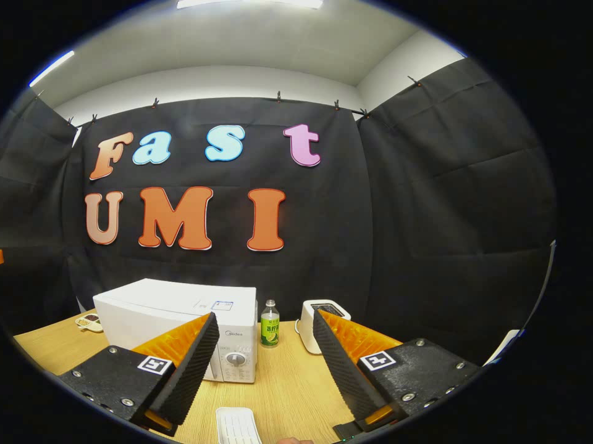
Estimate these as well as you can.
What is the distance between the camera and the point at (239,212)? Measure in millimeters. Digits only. 860
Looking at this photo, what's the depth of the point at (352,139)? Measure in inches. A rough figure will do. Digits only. 44
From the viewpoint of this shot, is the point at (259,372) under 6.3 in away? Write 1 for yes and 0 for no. 0
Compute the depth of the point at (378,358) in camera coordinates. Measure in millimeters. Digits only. 67
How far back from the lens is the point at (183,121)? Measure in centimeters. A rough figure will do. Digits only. 83
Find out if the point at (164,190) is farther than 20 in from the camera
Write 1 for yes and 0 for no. 1
